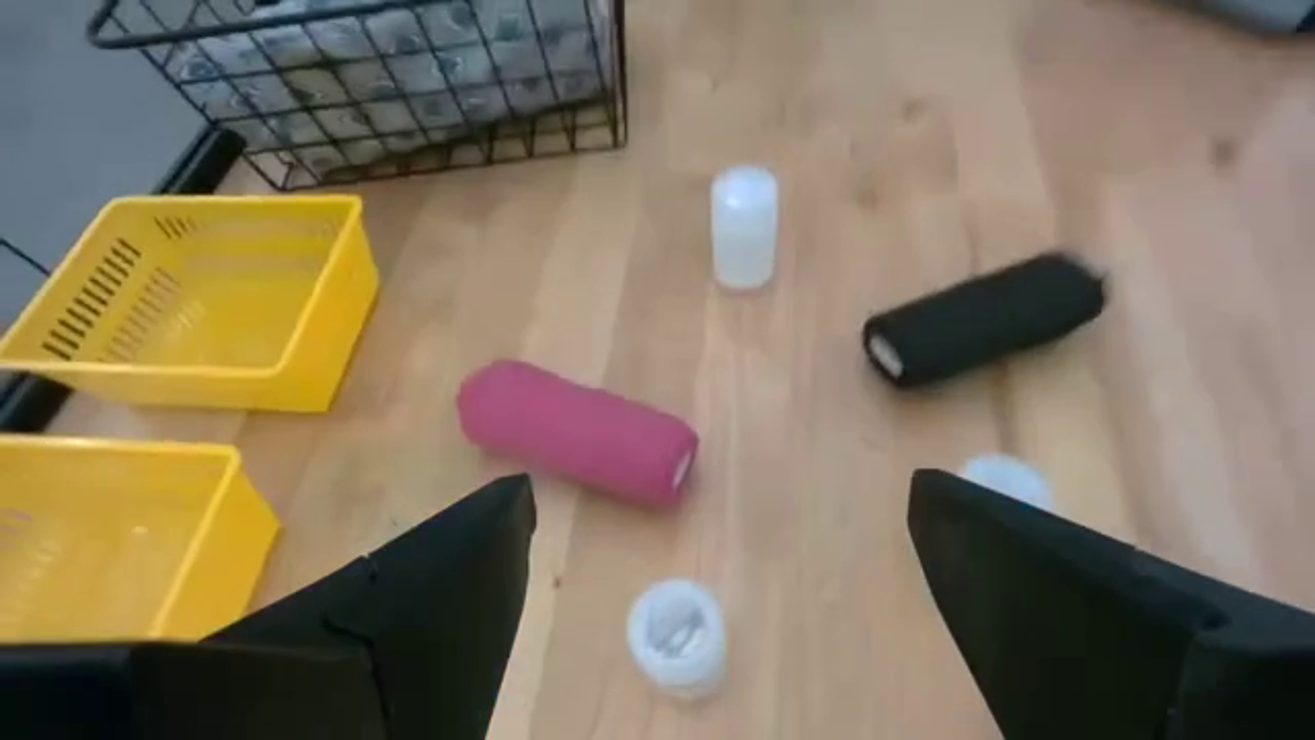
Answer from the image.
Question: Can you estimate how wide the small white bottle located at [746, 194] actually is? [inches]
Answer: 1.2 in

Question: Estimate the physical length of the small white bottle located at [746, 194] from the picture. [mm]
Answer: 62 mm

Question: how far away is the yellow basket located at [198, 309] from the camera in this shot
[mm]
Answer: 379 mm

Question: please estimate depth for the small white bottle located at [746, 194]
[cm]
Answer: 30.8 cm

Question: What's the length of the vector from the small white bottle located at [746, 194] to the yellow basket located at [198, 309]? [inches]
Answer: 12.5 in

